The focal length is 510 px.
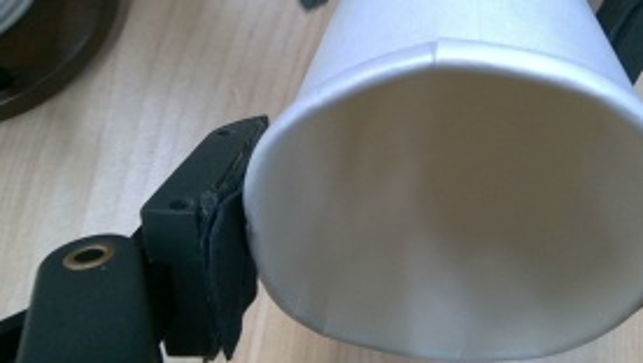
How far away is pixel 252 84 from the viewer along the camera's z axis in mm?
194

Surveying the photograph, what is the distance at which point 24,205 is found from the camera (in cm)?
18.0

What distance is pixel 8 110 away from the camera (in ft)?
0.589

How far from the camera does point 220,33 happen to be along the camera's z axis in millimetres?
197

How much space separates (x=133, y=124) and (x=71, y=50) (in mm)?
32

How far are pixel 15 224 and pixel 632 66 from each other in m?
0.190

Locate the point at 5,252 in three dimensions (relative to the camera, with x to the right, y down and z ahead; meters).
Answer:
(-0.101, 0.022, 0.176)

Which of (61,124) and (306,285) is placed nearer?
(306,285)

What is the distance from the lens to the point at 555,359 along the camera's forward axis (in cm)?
18.1

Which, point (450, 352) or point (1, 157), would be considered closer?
point (450, 352)

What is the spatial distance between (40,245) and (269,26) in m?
0.110

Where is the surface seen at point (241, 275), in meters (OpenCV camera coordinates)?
(-0.013, 0.015, 0.086)

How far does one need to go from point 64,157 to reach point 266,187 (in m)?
0.133

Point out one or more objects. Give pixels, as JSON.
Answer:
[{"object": "white cup", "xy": [471, 215]}]

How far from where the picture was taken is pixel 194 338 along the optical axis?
8.0cm

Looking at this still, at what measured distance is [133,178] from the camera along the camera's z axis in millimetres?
184

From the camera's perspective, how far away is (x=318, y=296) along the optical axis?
0.090 metres

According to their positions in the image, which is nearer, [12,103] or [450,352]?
[450,352]
